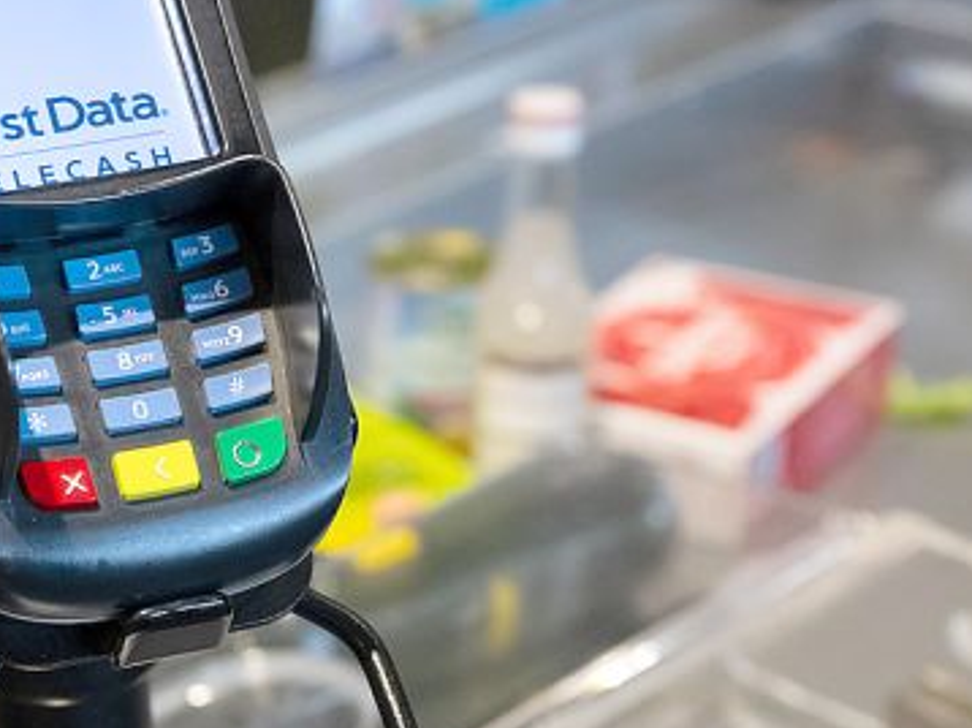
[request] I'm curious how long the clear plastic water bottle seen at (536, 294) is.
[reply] It's 0.20 meters long.
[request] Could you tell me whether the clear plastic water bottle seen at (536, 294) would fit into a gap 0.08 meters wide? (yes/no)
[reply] Yes.
